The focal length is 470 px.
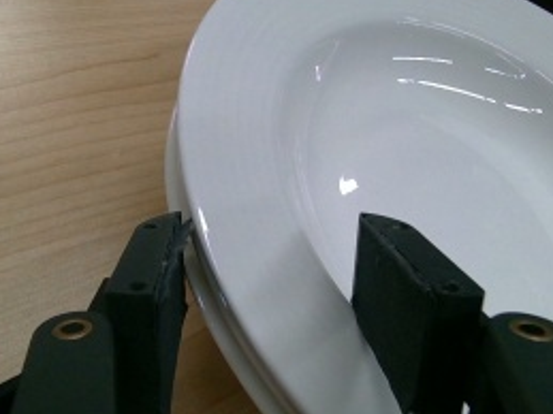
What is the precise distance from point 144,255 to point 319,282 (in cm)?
3.6

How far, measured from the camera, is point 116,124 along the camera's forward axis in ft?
0.564

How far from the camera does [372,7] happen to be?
7.12 inches

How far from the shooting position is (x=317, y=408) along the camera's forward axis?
7.9 cm

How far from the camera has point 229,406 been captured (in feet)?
0.415

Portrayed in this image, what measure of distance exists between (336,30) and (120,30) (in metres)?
0.101

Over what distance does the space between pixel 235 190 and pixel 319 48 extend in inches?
3.31

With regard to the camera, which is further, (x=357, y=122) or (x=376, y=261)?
(x=357, y=122)

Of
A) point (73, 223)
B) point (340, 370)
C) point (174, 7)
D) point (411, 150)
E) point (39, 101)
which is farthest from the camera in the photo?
point (174, 7)

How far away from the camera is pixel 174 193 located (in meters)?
0.101

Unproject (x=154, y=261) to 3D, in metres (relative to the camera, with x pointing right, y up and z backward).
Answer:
(-0.021, -0.009, -0.076)

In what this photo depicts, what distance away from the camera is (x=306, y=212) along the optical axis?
0.455 ft

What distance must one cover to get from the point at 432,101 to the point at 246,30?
0.095 metres

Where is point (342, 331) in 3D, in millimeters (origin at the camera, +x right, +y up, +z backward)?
(13, -24, -90)

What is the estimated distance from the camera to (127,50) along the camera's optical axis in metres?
0.200

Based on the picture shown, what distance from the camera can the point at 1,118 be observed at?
153 millimetres

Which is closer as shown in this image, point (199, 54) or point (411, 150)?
point (199, 54)

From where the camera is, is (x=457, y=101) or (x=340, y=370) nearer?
(x=340, y=370)

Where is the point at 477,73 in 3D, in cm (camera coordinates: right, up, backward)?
(8.1, 5.4, -19.9)

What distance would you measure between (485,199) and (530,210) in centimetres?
2.0

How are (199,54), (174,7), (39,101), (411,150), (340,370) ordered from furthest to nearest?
(174,7) → (411,150) → (39,101) → (199,54) → (340,370)

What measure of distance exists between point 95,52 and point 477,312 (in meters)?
0.180

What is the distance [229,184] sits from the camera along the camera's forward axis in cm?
9.8
